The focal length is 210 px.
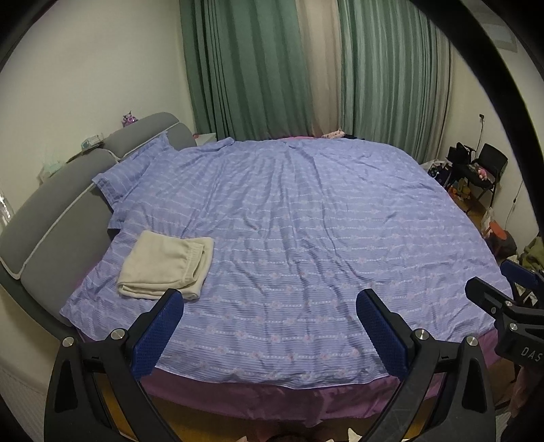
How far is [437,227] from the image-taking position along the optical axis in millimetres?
696

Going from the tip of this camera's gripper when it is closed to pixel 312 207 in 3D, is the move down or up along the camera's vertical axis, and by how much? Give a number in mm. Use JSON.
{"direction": "up", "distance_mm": 128}

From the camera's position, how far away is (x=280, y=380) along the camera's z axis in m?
0.399

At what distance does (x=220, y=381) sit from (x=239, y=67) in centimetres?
257.0

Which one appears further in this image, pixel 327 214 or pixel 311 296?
pixel 327 214

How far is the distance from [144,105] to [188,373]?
6.527 feet

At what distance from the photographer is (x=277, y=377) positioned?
40.1 centimetres

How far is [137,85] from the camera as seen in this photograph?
1.207 meters

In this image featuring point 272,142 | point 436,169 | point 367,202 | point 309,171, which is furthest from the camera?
point 436,169

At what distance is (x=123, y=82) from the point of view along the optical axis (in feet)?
3.423

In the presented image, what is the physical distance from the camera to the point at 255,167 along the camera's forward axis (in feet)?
3.839

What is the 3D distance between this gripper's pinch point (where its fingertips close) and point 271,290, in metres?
0.473

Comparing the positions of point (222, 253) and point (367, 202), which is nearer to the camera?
point (222, 253)

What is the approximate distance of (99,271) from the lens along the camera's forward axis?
0.605m

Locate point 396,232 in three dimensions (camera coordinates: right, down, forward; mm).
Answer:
(495, 7, 698)

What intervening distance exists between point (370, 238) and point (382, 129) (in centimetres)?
208.3

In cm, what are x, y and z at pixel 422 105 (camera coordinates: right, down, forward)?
(189.8, -153.3, 169.6)

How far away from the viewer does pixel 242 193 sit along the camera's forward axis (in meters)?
0.956

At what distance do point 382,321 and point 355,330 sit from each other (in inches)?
18.50

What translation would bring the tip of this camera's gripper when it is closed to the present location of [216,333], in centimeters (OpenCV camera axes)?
(-13.2, 23.2, 35.0)

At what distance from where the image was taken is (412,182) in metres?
0.974

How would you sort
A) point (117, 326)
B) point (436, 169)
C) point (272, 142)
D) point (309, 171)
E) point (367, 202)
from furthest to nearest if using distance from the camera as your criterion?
point (436, 169)
point (272, 142)
point (309, 171)
point (367, 202)
point (117, 326)

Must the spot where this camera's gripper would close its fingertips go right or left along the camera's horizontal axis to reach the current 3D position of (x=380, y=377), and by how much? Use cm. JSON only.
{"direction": "right", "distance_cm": 28.4}

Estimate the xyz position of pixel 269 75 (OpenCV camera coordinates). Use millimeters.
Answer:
(10, -1688, 1832)

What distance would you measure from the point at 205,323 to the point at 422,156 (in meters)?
3.091

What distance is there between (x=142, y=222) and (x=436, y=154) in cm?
329.5

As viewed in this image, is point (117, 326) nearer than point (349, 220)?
Yes
